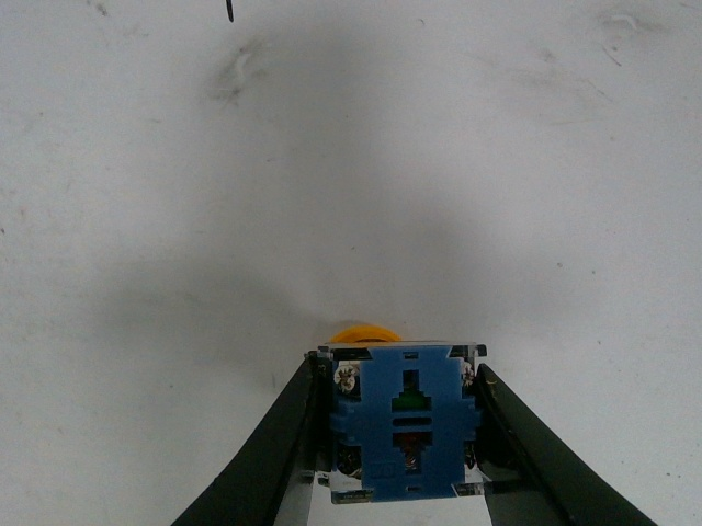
Taking 3.7 centimeters as the threshold, is the button at (411, 402) beyond it from the camera?
Options: No | Yes
-> Yes
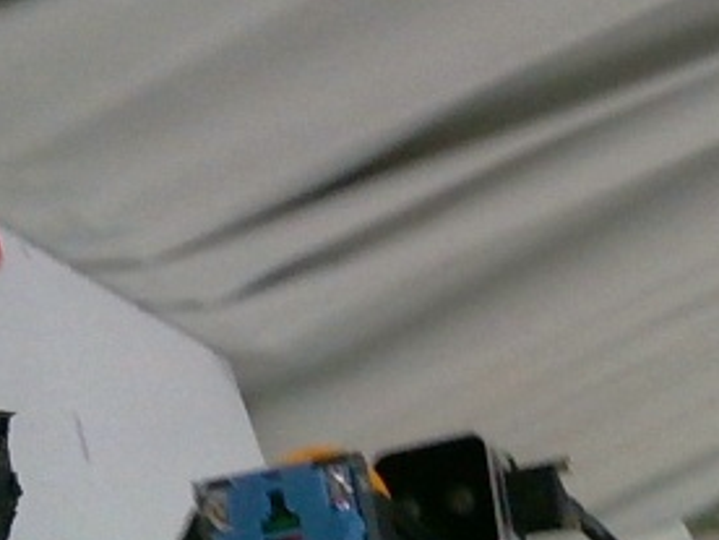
Taking 40 centimeters as the threshold, is point (66, 76) beyond it from the camera?
Options: No | Yes
-> Yes
